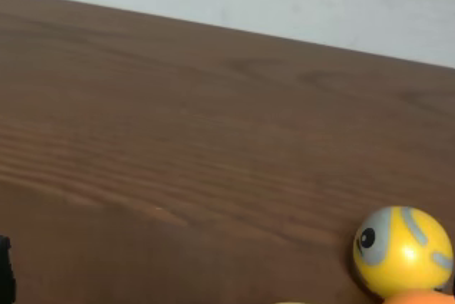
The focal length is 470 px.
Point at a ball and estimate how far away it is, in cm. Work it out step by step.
Position in the image: (401, 245)
Endpoints: (354, 257), (450, 241)
Size in pixels = sqrt((450 - 354)^2 + (257 - 241)^2) = 97 px
Real size ≈ 5.6 cm
Distance = focal length * real size / size in pixels = 470 * 5.6 / 97 = 27.1 cm
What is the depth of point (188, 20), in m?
0.627
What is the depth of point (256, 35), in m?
0.615
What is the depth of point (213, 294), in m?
0.282
